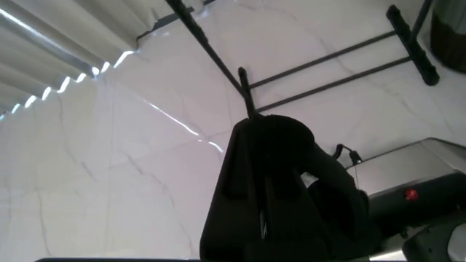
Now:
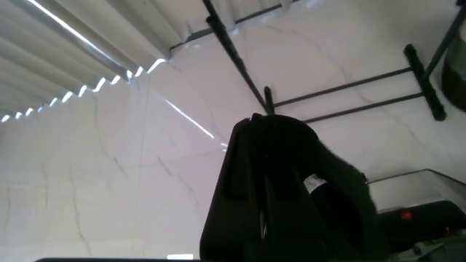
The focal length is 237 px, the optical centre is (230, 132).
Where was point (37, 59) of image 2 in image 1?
out of view
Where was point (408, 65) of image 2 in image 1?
[391, 29]
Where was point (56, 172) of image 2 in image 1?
[20, 184]
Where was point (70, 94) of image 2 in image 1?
[34, 98]
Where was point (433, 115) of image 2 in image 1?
[424, 80]
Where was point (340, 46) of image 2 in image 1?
[317, 16]
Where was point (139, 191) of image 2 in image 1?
[109, 195]
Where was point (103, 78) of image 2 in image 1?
[68, 78]
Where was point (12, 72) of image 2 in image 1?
out of view
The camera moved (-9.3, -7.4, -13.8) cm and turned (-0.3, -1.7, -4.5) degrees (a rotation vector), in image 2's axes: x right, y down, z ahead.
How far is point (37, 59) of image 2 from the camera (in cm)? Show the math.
In image 1: out of view, so can't triangulate
Depth ≈ 167.4 cm
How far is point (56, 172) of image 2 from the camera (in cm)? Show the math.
In image 1: (20, 184)
Lens distortion: small
Corrected for the turn = (20, 184) rotated by (0.3, 1.7, 4.5) degrees = (29, 165)
Disparity in x = 29 - 56 = -27 px
Pixels from centre = 29 - 230 = -201 px
Depth = (focal length × move right - pixels from centre × move ahead) / disparity = (237 × (-9.3) - (-201) × (-13.8)) / (-27) = (-2204.1 - 2773.8) / (-27) = -4977.9 / (-27) = 184.4 cm
